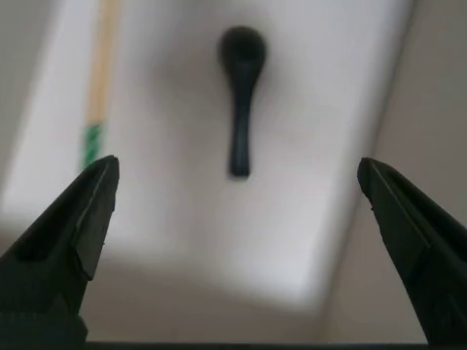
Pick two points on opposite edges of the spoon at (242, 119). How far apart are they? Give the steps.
True size: about 14.0 cm
Opposite edges: (242, 26), (242, 177)
Size in pixels = 177 - 26 = 151 px
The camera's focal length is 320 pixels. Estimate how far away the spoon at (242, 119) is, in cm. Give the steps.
Distance = focal length * true size / size in pixels = 320 * 14.0 / 151 = 29.7 cm
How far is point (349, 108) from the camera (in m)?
0.306
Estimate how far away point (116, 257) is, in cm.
31.4
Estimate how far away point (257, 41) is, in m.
0.289
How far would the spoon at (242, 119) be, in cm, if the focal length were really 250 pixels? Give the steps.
Distance = focal length * true size / size in pixels = 250 * 14.0 / 151 = 23.2 cm
